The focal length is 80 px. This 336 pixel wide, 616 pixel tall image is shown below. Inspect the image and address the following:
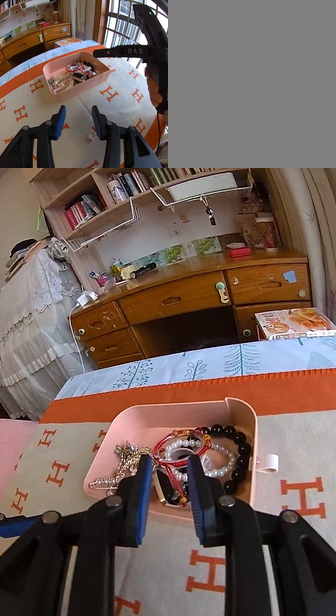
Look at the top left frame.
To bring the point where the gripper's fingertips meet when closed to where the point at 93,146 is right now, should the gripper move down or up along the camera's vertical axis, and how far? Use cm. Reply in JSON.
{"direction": "down", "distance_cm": 10.2}

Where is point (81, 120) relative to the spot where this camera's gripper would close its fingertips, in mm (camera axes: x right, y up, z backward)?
(5, -48, -53)

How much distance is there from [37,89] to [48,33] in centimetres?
75.6

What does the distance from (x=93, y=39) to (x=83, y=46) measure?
0.504 m

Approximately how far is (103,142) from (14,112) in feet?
0.889

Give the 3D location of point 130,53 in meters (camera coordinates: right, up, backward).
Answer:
(0.064, 0.041, -0.090)

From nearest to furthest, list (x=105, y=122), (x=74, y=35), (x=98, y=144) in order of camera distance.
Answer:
(x=105, y=122)
(x=98, y=144)
(x=74, y=35)

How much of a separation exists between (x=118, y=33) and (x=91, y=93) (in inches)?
27.88

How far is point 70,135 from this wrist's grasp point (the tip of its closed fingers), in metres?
0.086

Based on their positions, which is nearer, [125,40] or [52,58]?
[52,58]

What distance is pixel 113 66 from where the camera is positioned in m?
0.321

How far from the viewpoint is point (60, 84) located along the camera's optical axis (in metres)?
0.230

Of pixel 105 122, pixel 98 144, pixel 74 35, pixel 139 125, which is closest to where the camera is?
pixel 105 122

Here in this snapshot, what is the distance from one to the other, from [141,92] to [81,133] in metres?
0.255

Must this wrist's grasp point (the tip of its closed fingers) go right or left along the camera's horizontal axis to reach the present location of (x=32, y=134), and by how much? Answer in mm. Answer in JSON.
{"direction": "left", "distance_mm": 40}

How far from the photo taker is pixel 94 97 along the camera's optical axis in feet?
0.736

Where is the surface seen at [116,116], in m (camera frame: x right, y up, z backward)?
(0.091, -0.086, -0.191)

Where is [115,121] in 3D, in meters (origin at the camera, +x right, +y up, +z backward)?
(0.085, -0.098, -0.182)

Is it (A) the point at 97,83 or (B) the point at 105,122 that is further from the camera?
(A) the point at 97,83

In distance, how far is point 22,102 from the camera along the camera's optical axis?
19.0cm

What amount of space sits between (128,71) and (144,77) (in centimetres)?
9.4

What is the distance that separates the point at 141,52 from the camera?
7.6 centimetres

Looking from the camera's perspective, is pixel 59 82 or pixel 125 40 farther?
pixel 125 40

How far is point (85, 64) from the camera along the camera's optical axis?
0.301m

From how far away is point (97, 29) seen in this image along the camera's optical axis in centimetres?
68.8

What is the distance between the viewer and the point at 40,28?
0.606 m

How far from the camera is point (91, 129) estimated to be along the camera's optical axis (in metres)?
0.168
